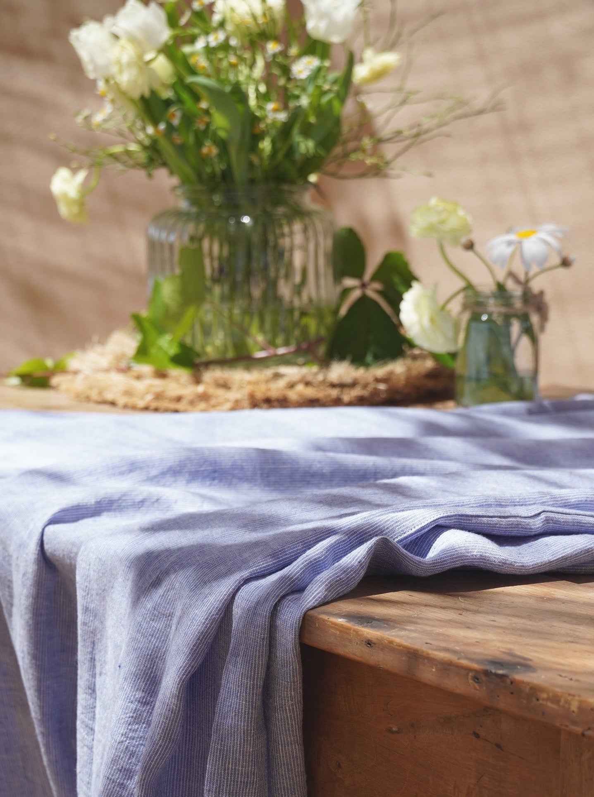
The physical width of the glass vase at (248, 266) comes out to 0.181m.
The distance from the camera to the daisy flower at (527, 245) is 1.086m.
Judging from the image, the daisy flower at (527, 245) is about 0.066m long.
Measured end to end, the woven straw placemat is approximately 0.360m.
